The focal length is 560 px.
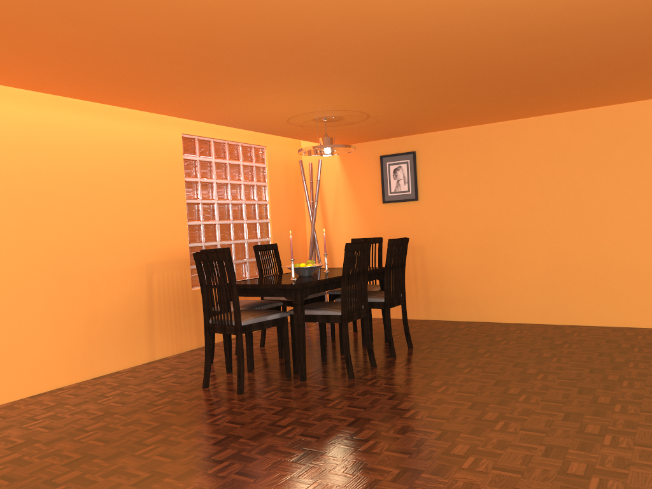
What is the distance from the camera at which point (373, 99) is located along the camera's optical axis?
3.67m

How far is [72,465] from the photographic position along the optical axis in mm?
2267

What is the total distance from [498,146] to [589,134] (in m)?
0.71

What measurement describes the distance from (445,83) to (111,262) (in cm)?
249

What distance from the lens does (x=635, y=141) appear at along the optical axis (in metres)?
4.27

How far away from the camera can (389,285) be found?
12.6 feet

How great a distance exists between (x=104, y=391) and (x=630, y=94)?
402cm

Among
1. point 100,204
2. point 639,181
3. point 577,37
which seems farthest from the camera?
point 639,181

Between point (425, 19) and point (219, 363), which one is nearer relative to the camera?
point (425, 19)

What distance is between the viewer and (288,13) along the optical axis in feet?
7.02

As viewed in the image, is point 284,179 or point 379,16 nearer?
point 379,16

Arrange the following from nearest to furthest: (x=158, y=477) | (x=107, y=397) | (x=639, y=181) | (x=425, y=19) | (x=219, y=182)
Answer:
(x=158, y=477), (x=425, y=19), (x=107, y=397), (x=639, y=181), (x=219, y=182)

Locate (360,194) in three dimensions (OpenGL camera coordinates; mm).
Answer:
(340, 490, -5538)

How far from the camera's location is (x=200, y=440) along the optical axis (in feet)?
8.09

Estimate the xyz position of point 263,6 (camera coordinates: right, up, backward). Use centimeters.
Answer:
(-23, 87, -207)

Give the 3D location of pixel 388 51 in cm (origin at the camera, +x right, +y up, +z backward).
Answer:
(30, 92, -268)

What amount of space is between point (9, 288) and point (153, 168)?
1364mm

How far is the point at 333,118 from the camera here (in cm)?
417

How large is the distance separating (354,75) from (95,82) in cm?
136

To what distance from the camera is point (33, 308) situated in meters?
3.40

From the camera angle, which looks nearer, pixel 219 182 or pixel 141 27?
pixel 141 27

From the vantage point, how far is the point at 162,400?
3.11 meters

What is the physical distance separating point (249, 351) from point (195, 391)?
18.8 inches
